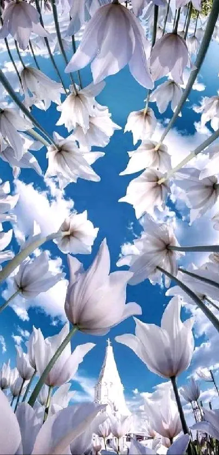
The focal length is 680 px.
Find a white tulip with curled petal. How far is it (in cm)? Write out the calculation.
Pixel: (97, 295)
Edges: (101, 243), (101, 334)
Size in the image = 334 - 243 = 91 px
True size ≈ 8.0 cm
Depth = focal length × true size / size in the image = 680 × 8.0 / 91 = 59.8 cm
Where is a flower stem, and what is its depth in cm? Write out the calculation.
Pixel: (51, 366)
Edges: (28, 403), (74, 327)
Size in the image = √((74 - 28)² + (403 - 327)²) = 89 px
True size ≈ 7.0 cm
Depth = focal length × true size / size in the image = 680 × 7.0 / 89 = 53.5 cm
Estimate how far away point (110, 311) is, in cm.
59.8
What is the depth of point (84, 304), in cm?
60.1
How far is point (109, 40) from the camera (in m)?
0.766
